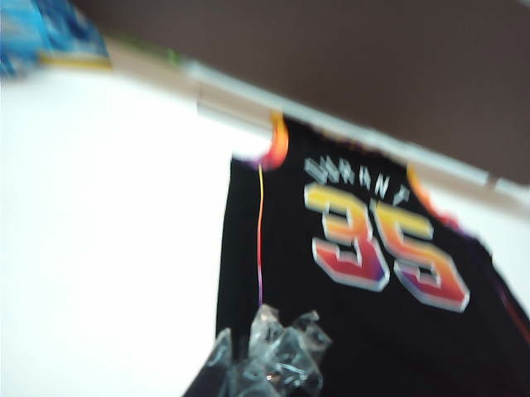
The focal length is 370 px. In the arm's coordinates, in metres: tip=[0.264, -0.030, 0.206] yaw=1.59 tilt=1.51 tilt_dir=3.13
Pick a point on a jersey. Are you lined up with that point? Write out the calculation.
Jersey: at (373, 290)
Where the gripper would land, going straight down: below the image
Offset right in the image: about 0.198 m
Offset up in the image: about 0.238 m
Image right, in the arm's axes = (cos(yaw), sin(yaw)) = (cos(1.59), sin(1.59)) = (-0.019, 1.000)
Image up, in the arm's axes = (-sin(yaw), cos(yaw)) = (-1.000, -0.019)
Move = offset right * image right + offset up * image up = 0.198 * (-0.019, 1.000) + 0.238 * (-1.000, -0.019) = (-0.242, 0.193) m
Target = tip + move = (0.264, -0.030) + (-0.242, 0.193) = (0.022, 0.163) m
Length of the move = sqrt((-0.242)^2 + 0.193^2) = 0.310 m
Lined up (within 0.02 m)? 0.310 >= 0.02, so no
